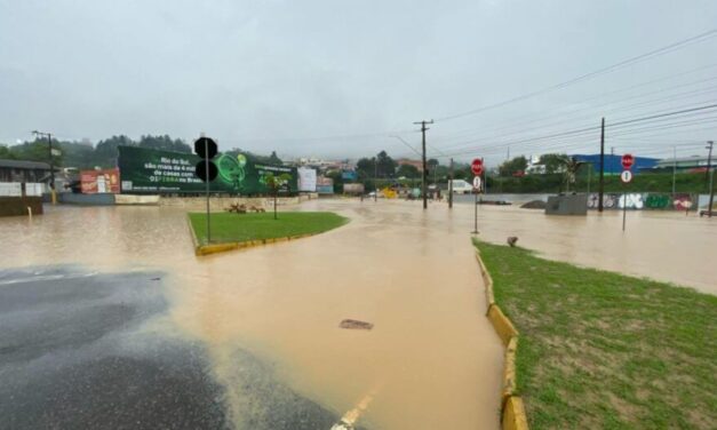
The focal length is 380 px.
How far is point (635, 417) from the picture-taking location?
9.02ft

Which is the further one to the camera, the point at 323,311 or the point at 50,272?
the point at 50,272

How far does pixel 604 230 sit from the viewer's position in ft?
57.1

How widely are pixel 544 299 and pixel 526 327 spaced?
1.43 m

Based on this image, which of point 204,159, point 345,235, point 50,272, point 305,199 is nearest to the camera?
point 50,272

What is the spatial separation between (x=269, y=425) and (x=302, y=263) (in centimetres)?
637

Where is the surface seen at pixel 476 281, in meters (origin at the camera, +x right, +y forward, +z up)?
(2.30, 7.50, -1.31)

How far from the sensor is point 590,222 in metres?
21.9

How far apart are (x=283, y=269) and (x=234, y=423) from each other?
18.7ft

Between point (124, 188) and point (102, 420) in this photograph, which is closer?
point (102, 420)

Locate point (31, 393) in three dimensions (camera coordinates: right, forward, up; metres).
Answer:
(-2.80, 3.30, -1.53)

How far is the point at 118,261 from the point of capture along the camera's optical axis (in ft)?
30.8

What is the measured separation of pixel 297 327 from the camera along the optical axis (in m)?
5.00

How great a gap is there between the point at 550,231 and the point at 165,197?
37600 mm

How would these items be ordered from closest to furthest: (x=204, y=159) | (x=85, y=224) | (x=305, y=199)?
(x=204, y=159)
(x=85, y=224)
(x=305, y=199)

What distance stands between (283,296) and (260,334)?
5.49ft

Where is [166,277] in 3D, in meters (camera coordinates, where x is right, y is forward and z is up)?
(-3.87, 7.76, -1.26)

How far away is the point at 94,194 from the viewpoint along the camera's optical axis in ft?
131

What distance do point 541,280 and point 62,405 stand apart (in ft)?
22.6

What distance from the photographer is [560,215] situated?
89.8 feet

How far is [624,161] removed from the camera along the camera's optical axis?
59.0ft

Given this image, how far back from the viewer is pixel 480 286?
7.15 meters

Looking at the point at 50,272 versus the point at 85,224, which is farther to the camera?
the point at 85,224
